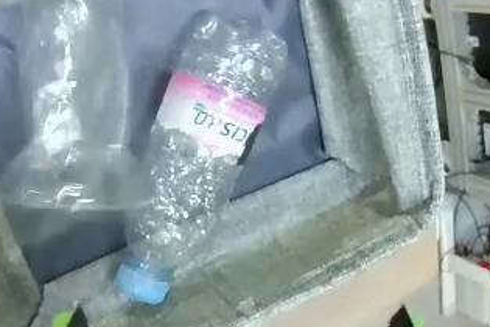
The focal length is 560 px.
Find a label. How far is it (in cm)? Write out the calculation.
Location: (220, 117)
Edges: (165, 94), (250, 136)
Apparent size = sqrt((250 - 165)**2 + (136 - 94)**2) = 95 px
Real size ~ 5.3 cm
Distance = focal length * real size / apparent size = 560 * 5.3 / 95 = 31.2 cm
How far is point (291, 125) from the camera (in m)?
0.372
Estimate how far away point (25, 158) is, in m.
0.303
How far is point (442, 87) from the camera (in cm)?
152.8
